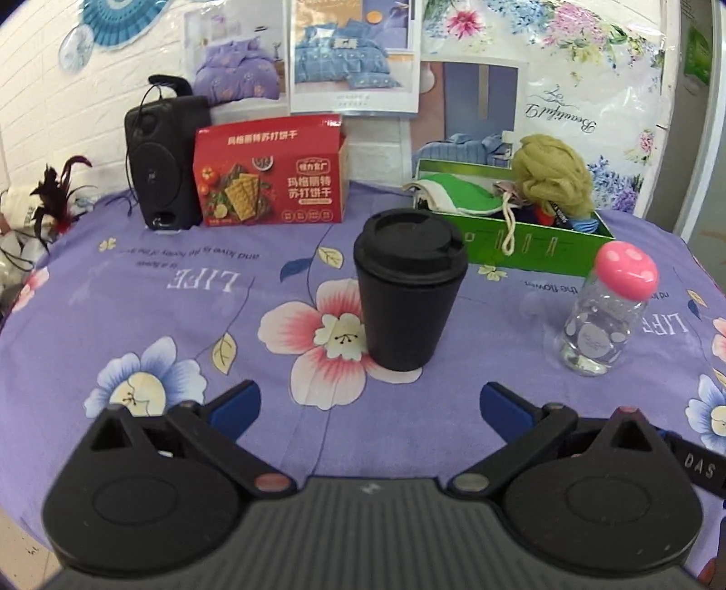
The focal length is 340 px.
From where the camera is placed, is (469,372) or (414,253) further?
(469,372)

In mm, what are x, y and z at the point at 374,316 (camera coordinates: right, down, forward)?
(1, 11, 263)

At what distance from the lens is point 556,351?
315mm

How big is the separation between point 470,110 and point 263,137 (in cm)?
32.7

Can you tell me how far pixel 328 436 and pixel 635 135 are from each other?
704 millimetres

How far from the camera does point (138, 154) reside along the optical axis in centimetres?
40.9

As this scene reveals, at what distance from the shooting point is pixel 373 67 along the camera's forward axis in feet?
1.432

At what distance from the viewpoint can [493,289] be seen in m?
0.388

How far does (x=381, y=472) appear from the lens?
21.8 cm

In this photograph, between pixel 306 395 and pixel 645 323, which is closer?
pixel 306 395

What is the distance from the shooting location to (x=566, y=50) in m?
0.374

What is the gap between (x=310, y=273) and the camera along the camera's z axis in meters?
0.399

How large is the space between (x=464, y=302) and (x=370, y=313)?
0.148 m

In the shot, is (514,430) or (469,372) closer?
(514,430)

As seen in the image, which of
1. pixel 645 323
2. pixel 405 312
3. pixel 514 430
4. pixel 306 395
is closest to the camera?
pixel 514 430

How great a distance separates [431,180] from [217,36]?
0.462 m

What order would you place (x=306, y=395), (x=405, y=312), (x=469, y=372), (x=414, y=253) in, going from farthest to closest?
(x=469, y=372), (x=306, y=395), (x=405, y=312), (x=414, y=253)

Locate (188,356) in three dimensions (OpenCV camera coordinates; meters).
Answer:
(-0.178, 0.053, 0.288)

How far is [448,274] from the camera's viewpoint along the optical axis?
0.743ft

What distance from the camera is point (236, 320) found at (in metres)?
0.334

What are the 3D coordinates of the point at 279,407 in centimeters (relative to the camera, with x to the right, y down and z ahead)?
(-7.6, 8.5, 25.7)

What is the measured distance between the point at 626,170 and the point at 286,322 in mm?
655
